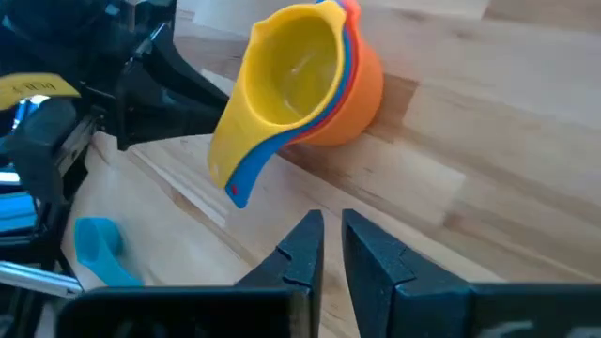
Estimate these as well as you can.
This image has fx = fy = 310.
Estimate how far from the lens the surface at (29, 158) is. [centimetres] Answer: The surface at (29, 158) sits about 13.8 centimetres away.
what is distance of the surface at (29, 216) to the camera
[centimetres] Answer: Roughly 50.0 centimetres from the viewpoint.
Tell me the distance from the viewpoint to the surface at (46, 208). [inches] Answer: Around 19.7 inches.
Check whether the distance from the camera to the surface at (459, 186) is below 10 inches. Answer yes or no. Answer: yes
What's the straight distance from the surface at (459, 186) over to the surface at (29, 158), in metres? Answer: About 0.223 metres.
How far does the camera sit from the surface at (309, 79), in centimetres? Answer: Estimated at 19.5 centimetres.
